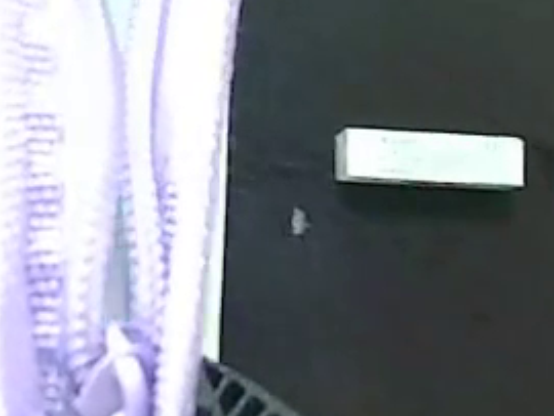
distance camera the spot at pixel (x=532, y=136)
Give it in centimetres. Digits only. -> 32.2
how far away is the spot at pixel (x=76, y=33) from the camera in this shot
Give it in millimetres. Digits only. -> 117
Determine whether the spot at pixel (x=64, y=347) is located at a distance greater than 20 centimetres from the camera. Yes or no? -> no
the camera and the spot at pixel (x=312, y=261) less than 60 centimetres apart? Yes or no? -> yes
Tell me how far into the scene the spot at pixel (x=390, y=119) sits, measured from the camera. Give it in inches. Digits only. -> 12.4
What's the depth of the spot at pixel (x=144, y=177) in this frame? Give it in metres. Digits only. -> 0.119
